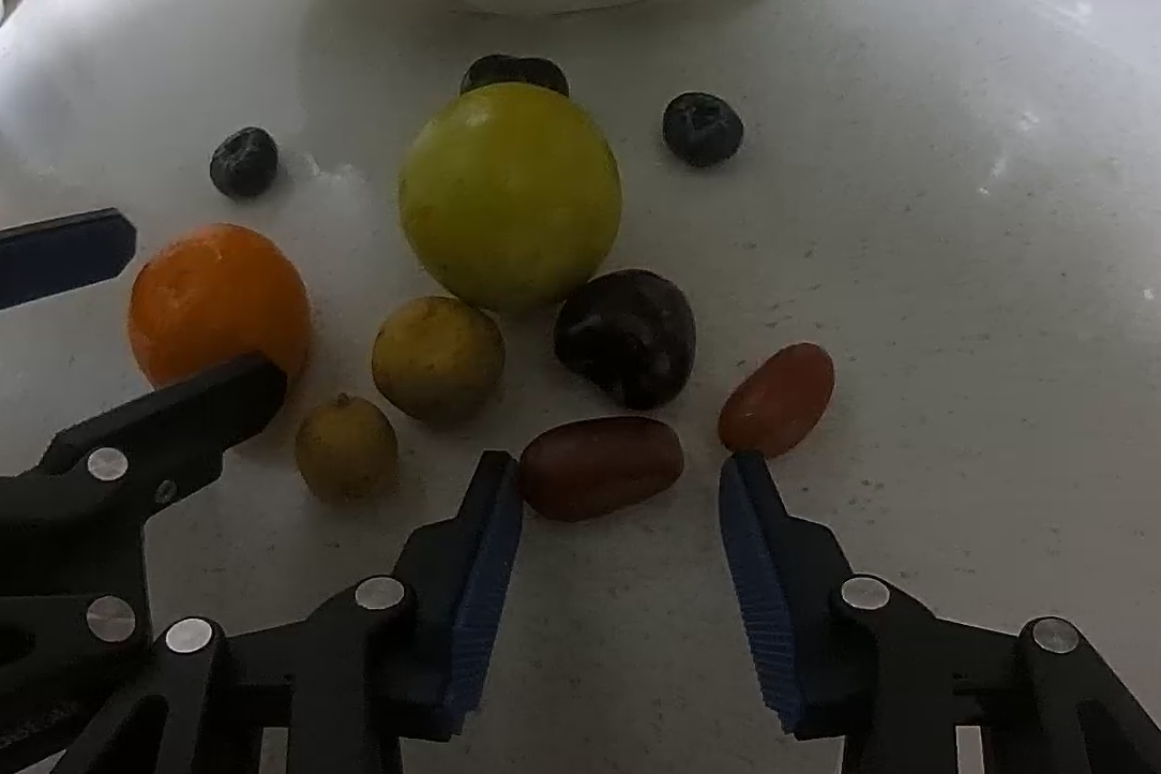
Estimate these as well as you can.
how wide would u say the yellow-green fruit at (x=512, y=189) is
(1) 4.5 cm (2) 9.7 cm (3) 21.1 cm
(1)
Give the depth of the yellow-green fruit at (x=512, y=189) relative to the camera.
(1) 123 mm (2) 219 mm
(1)
